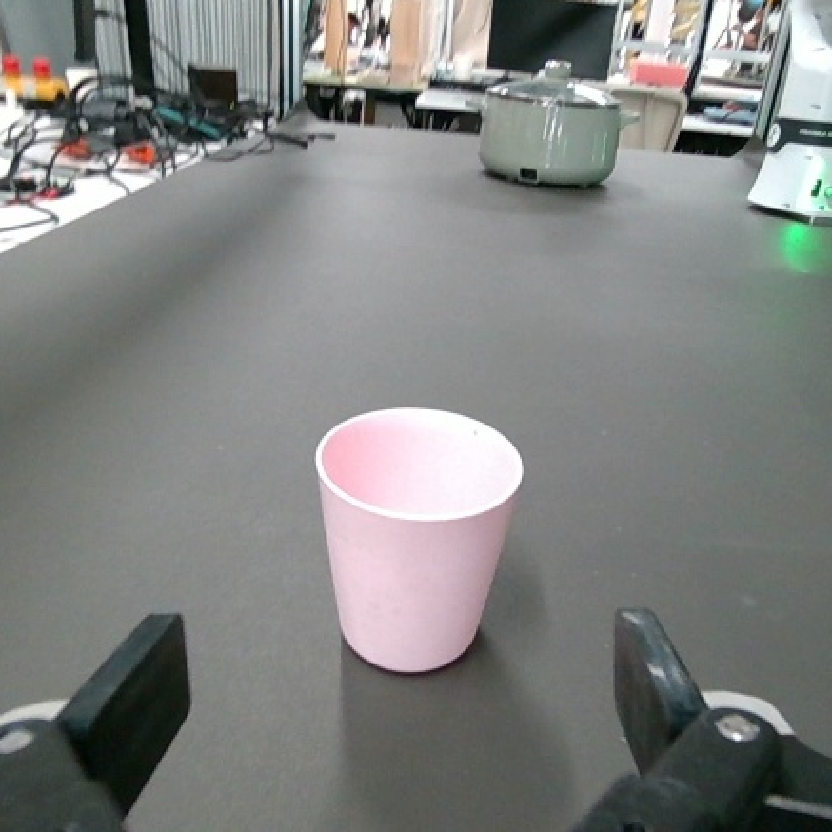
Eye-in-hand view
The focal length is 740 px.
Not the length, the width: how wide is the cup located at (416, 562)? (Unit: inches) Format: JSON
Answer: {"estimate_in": 2.5}
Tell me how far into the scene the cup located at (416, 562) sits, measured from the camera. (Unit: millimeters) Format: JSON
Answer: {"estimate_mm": 249}
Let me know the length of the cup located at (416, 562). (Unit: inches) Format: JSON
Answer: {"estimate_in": 4.0}
